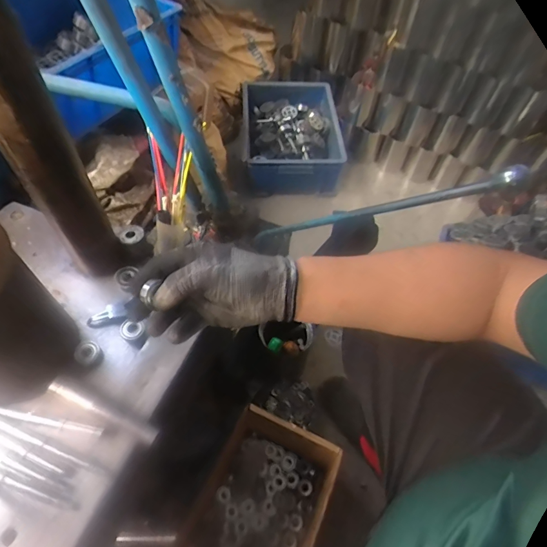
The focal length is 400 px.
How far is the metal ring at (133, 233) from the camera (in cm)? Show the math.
Opposite edges: (118, 235), (144, 235)
Actual span ≈ 3.7 cm
Apparent span = 144 - 118 = 26 px
Distance = focal length × actual span / apparent span = 400 × 3.7 / 26 = 56.9 cm
